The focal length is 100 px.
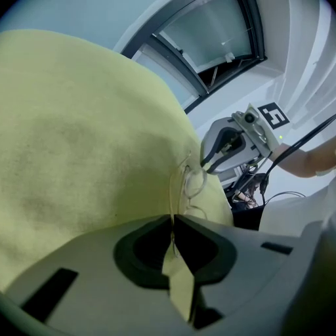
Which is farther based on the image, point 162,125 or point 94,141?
point 162,125

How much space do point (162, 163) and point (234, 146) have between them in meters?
0.144

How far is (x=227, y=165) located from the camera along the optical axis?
124 millimetres

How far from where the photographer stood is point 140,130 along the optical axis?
0.140m

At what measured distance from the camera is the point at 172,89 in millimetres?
831

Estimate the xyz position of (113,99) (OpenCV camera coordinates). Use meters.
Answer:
(-0.086, -0.107, 0.125)

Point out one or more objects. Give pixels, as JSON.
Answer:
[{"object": "glasses", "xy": [190, 180]}]

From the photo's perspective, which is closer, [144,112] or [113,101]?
[113,101]

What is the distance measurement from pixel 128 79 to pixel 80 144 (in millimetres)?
228

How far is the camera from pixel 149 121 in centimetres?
16.7

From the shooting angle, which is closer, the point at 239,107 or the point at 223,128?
the point at 223,128

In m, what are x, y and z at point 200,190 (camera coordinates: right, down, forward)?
(0.062, 0.042, 0.180)

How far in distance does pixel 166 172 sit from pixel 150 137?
0.061 metres

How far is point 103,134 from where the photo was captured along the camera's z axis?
9.3 cm

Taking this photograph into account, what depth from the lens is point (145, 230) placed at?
2.83 inches

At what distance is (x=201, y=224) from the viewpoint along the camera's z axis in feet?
0.261

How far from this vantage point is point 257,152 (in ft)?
0.422

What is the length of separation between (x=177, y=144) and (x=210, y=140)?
0.271 feet
